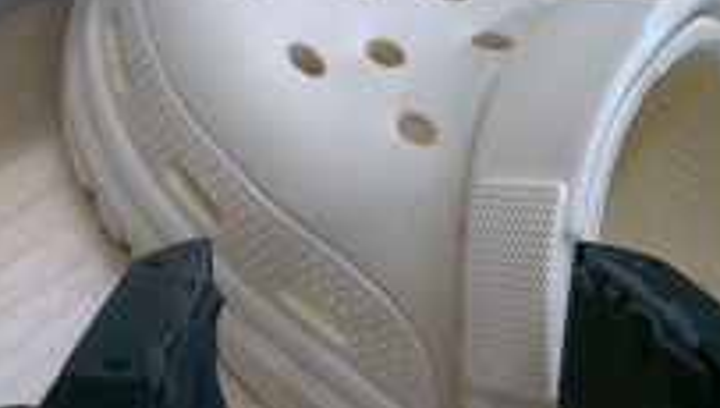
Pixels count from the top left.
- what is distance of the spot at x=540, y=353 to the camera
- Around 12.5cm.
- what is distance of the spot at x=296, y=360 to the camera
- Around 16.4cm.
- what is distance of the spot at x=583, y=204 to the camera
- Around 12.6cm.
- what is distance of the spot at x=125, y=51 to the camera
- Around 16.9cm.
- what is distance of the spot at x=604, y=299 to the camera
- Around 9.3cm.
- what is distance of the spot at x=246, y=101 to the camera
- Around 15.5cm.
